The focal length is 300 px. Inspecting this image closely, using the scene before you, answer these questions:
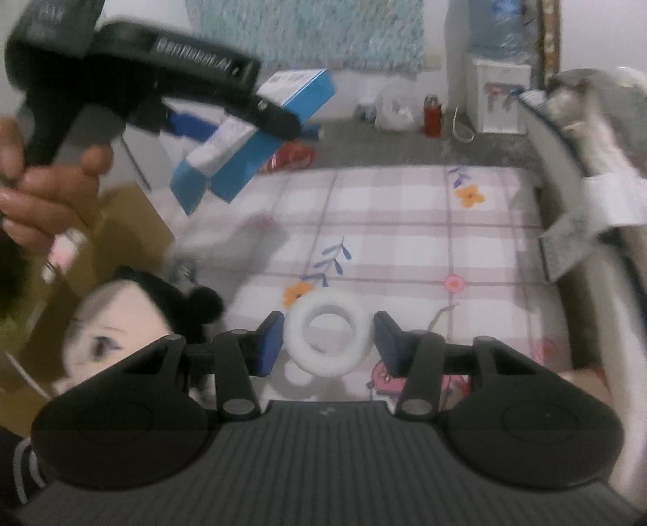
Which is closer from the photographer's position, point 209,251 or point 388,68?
point 209,251

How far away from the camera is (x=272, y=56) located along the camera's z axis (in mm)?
1284

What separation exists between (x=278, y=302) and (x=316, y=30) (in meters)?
1.44

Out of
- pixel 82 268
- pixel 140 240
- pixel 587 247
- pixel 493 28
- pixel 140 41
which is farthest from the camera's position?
pixel 493 28

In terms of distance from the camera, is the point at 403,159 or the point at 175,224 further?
the point at 403,159

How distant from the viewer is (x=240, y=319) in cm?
27.2

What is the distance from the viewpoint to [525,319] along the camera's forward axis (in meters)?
0.20

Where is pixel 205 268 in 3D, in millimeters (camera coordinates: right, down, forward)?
(-145, 13, 339)

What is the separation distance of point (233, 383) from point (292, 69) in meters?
1.61

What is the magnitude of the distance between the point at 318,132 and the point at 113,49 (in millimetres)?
1606

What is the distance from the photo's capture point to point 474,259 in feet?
0.82

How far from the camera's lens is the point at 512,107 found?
1.03 metres

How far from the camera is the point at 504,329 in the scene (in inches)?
7.79

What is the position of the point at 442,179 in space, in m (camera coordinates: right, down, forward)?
(0.136, -0.092, 0.334)

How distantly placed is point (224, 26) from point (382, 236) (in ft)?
5.22

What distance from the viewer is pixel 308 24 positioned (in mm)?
1151

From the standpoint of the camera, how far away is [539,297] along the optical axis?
205 millimetres

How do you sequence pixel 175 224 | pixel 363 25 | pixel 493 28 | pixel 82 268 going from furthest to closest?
pixel 363 25 → pixel 493 28 → pixel 175 224 → pixel 82 268

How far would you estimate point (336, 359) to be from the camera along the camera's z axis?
12.6 centimetres

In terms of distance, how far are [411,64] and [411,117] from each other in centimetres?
28.2

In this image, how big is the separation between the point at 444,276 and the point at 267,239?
19.7 centimetres

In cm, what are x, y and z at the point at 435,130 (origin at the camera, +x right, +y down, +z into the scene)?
(52.5, -61.6, 132.4)
